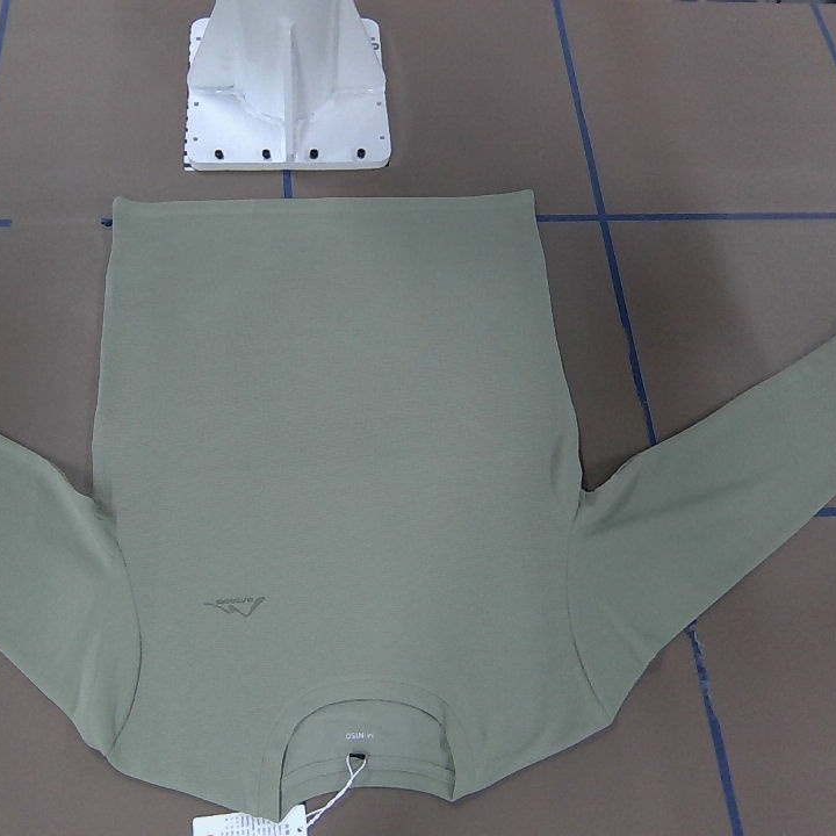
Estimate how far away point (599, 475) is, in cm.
87.2
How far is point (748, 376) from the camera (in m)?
0.932
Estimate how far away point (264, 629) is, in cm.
78.6
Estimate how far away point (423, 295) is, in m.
0.959
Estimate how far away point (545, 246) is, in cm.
99.8
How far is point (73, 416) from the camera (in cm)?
87.9
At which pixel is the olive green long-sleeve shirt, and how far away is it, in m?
(337, 467), 0.860 m
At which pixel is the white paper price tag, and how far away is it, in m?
(294, 822), 0.714 m
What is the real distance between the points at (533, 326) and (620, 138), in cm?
33.9
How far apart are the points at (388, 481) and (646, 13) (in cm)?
84.5
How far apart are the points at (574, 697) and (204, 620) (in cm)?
36.5
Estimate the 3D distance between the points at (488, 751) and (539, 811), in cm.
6.7
